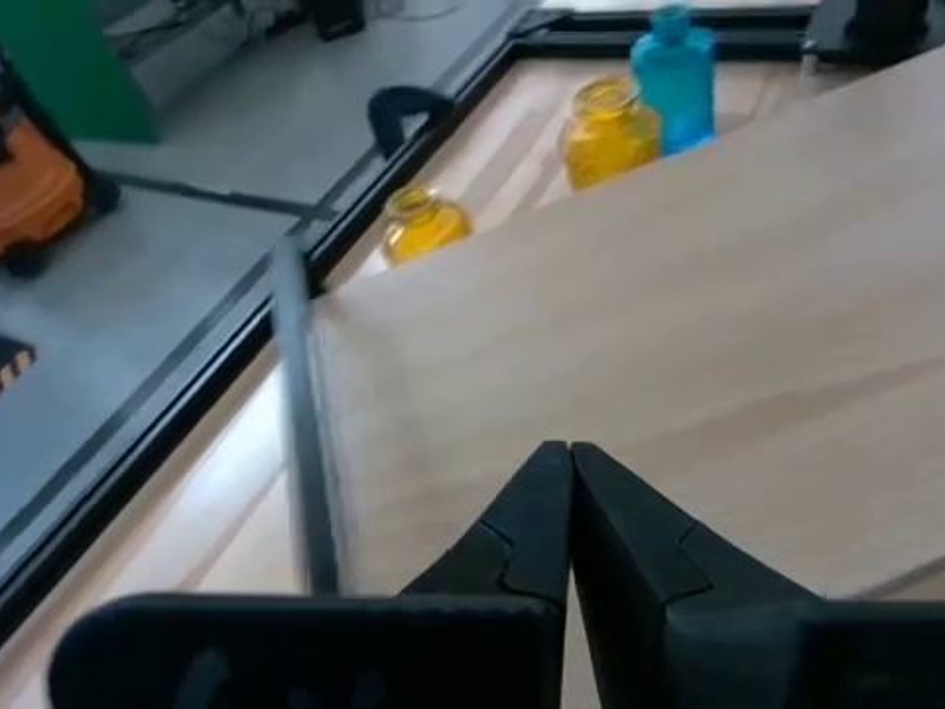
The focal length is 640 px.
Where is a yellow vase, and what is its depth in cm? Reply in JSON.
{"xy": [611, 140], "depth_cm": 43.4}
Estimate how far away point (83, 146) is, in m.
3.126
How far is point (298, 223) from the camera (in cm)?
221.9
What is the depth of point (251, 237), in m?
2.233
